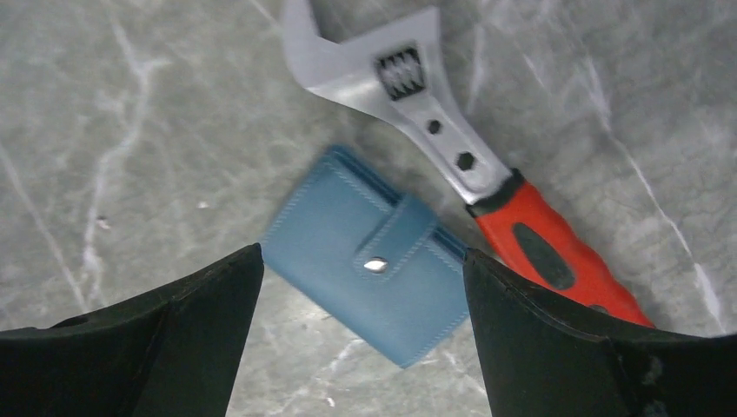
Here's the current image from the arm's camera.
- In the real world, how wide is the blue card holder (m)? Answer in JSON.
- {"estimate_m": 0.104}
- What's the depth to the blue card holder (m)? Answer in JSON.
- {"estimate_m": 0.182}
